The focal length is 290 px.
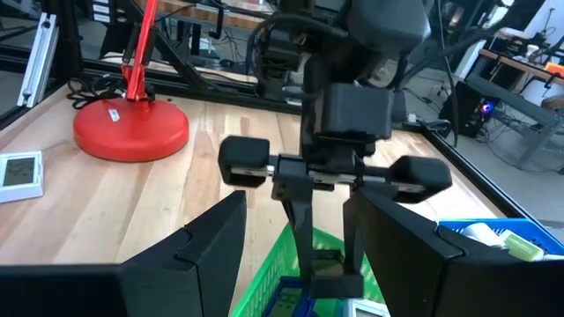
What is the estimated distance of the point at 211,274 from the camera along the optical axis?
67mm

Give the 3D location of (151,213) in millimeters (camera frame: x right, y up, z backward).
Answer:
(-138, -62, -305)

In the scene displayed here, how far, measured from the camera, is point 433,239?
67 mm

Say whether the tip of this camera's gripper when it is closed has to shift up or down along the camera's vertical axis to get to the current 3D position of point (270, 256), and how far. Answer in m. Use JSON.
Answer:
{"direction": "down", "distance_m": 0.063}

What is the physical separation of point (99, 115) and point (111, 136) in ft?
0.171

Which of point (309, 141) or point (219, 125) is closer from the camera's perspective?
point (309, 141)

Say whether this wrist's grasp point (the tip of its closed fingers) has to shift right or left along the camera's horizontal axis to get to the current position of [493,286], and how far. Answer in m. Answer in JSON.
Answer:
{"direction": "right", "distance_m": 0.025}

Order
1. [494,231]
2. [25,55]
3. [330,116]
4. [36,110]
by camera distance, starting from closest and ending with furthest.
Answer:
[330,116]
[494,231]
[36,110]
[25,55]

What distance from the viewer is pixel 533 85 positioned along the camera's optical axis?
303.7 cm

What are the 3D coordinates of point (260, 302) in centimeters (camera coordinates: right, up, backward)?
(-1.6, -11.4, -22.2)

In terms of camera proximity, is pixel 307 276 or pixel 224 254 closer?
pixel 224 254

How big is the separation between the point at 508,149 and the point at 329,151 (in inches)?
139.82

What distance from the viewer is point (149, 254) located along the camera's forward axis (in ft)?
0.203

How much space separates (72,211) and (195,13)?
1300 mm

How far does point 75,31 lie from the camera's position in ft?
1.517

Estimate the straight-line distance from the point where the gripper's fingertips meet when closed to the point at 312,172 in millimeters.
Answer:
122

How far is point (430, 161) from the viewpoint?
0.769 feet

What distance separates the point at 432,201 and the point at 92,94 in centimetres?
56.3

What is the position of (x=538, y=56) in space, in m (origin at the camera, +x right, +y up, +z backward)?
(2.692, 1.031, -2.969)

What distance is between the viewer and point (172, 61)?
1.675 ft

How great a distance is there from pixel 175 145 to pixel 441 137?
55.2cm

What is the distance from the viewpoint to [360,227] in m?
0.101

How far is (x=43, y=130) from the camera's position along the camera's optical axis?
374mm

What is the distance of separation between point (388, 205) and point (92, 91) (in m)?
0.514

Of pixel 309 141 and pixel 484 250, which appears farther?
pixel 309 141

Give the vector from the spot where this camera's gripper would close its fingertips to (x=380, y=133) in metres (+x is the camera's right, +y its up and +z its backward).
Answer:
(0.054, 0.033, -0.077)

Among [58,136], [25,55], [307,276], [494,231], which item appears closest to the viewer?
[307,276]
